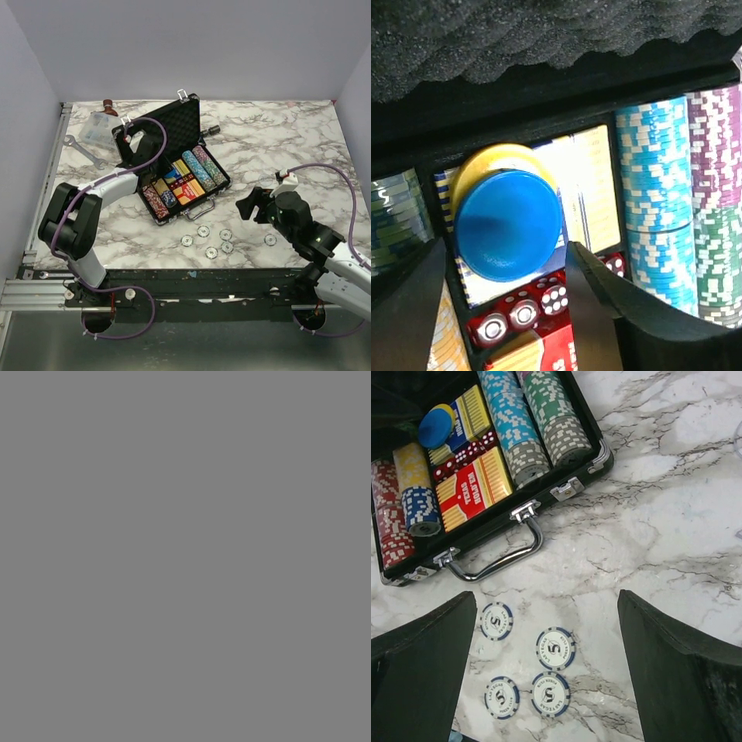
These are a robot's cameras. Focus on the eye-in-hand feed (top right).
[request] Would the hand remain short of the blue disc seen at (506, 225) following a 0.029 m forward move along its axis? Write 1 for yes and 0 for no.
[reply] 0
